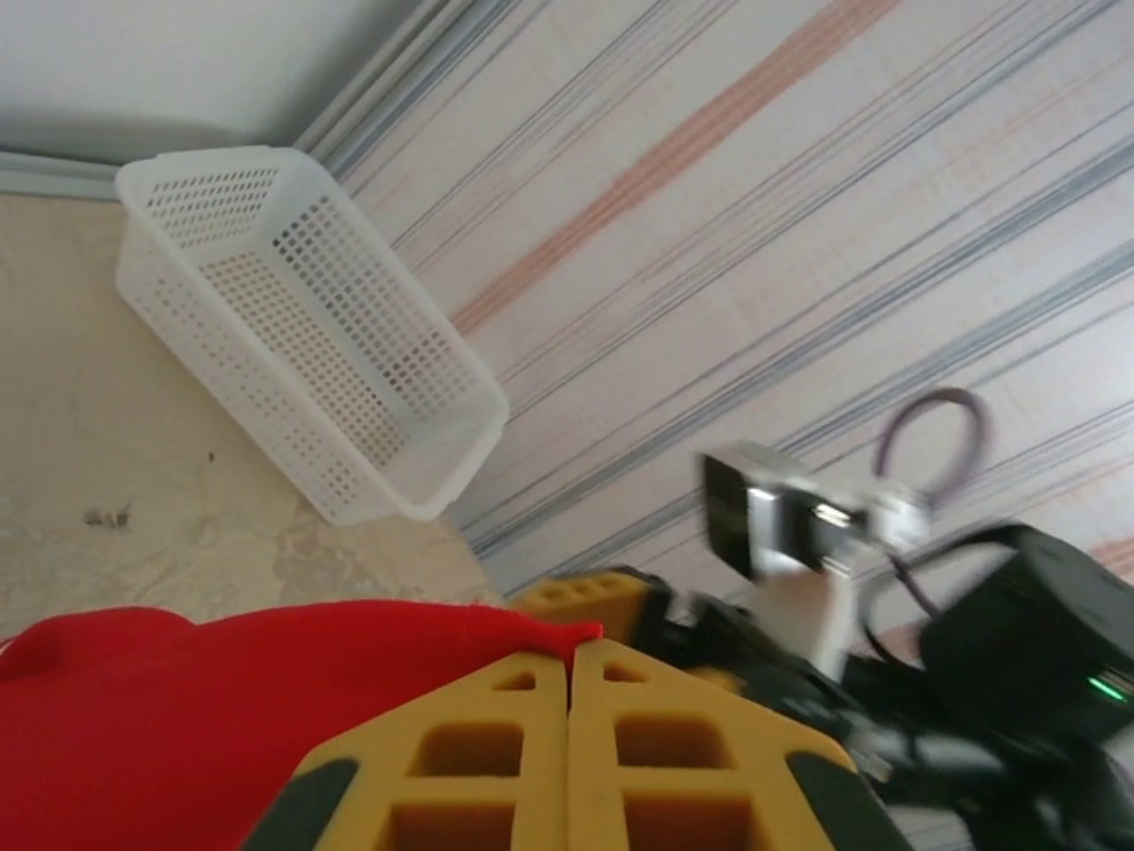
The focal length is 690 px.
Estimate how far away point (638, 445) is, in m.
0.733
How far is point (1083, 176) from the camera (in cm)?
55.5
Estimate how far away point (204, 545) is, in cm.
50.5
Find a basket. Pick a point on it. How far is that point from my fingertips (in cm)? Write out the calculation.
Where the fingertips would meet: pixel (565, 673), depth ≈ 9.4 cm
Basket: pixel (254, 266), depth ≈ 70.2 cm
Ahead = object depth - fingertip depth = 70.2 - 9.4 = 60.8 cm
Right of the fingertips ≈ -31.3 cm
Down from the fingertips ≈ -19.2 cm
Total distance = √(ahead² + right² + down²) = √(60.8² + (-31.3)² + (-19.2)²) = 71.0 cm
